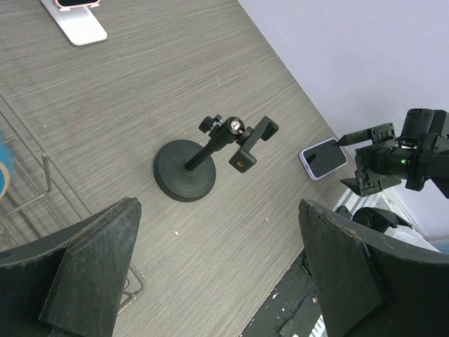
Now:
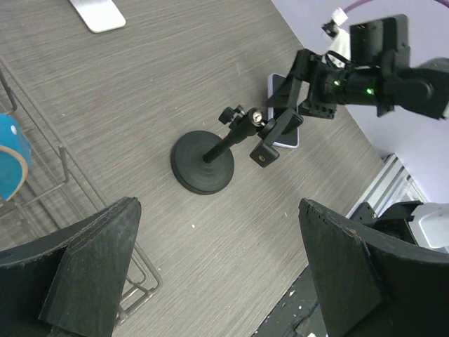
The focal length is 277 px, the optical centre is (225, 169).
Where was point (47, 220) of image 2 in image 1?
[28, 231]
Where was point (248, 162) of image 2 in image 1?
[229, 169]
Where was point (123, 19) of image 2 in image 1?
[104, 32]
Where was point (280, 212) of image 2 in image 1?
[261, 217]
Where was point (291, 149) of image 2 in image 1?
[271, 157]
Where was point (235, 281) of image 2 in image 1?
[219, 285]
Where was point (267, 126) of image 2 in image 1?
[245, 133]
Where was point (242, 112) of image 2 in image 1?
[221, 121]
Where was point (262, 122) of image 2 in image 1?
[239, 130]
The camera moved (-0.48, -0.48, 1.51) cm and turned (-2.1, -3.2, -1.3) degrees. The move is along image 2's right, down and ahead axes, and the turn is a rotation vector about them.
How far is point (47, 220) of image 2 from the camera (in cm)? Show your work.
In image 1: (28, 231)
Lens distortion: small
With the camera's turn undone = (28, 231) rotated by (2.1, 3.2, 1.3) degrees = (51, 214)
Disparity in y = 214 - 220 = -6 px, too small to triangulate
Estimated depth ≈ 35.0 cm
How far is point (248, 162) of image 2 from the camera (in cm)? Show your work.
In image 1: (229, 169)
Lens distortion: small
With the camera's turn undone = (229, 169) rotated by (2.1, 3.2, 1.3) degrees = (245, 159)
Disparity in x = 245 - 248 = -3 px, too small to triangulate
Estimated depth ≈ 51.7 cm
